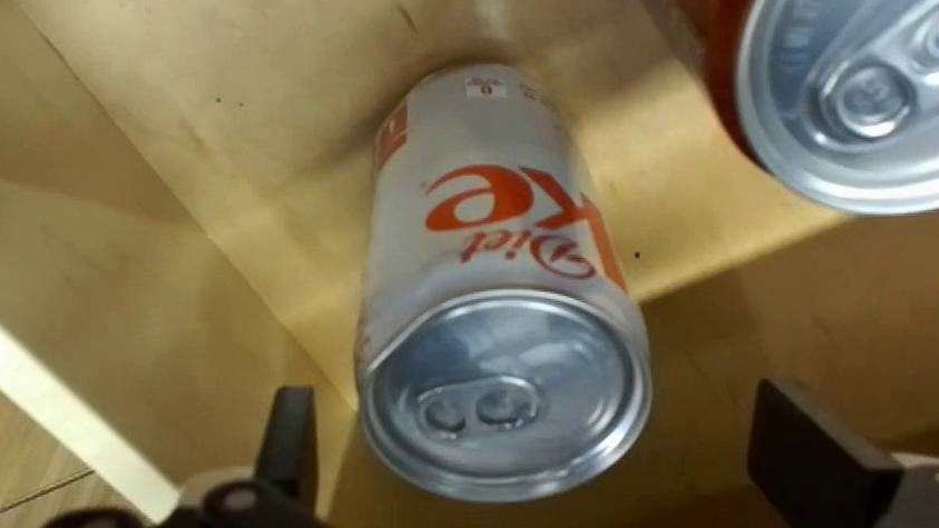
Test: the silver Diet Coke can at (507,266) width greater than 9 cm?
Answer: no
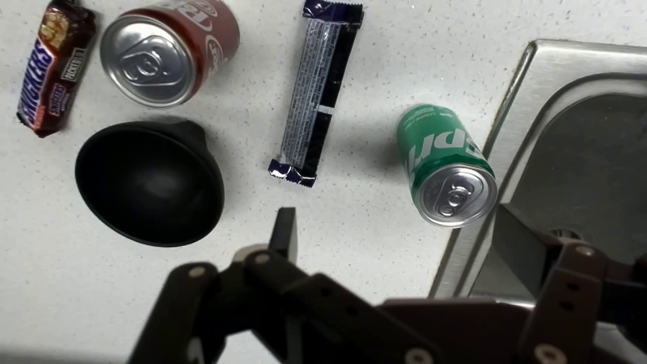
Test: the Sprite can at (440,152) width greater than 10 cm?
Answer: no
